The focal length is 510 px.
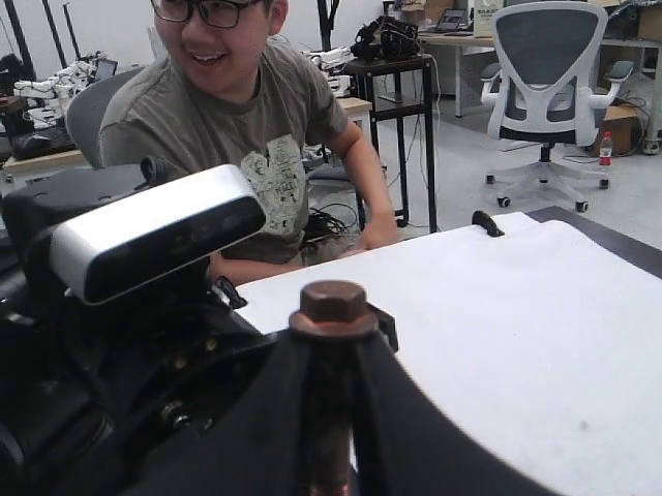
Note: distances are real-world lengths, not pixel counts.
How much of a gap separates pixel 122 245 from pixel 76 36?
3666mm

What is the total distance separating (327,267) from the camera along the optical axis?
2.399ft

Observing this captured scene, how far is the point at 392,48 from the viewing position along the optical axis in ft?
6.247

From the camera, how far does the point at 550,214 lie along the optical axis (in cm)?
80.6

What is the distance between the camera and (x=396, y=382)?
0.090 meters

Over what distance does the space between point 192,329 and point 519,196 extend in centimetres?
250.7

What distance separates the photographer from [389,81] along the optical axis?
6.702 ft

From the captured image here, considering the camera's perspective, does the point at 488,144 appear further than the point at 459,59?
No

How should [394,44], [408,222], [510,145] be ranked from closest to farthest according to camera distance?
[394,44] < [408,222] < [510,145]

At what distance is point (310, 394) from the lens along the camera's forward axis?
105 mm

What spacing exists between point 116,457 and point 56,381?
0.180m

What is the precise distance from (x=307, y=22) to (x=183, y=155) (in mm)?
2918

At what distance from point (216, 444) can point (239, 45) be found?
0.654 metres

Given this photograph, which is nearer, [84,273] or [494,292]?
[84,273]

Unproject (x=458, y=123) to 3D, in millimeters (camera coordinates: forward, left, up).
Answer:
(3892, -987, 787)

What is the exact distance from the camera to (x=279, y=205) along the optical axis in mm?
849

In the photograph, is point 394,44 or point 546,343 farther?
point 394,44

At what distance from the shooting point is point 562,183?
102.39 inches

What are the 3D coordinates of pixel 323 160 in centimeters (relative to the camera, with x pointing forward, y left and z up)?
(326.5, 4.3, 42.3)

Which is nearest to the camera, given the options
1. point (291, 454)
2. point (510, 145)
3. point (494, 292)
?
point (291, 454)

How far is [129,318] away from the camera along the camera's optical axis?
212mm

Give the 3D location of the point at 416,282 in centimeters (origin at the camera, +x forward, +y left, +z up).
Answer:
(66.6, -11.4, -7.4)

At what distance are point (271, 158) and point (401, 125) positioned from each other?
1.672 meters
